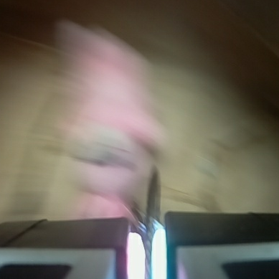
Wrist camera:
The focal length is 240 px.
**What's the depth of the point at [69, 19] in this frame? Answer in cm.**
14.9 centimeters

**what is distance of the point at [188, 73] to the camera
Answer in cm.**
16.7 centimeters

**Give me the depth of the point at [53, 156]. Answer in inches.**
5.6 inches

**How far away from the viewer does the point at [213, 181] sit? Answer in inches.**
6.0 inches

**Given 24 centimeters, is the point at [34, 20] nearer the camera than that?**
yes

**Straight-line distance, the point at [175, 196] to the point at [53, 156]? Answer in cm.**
8.0 centimeters

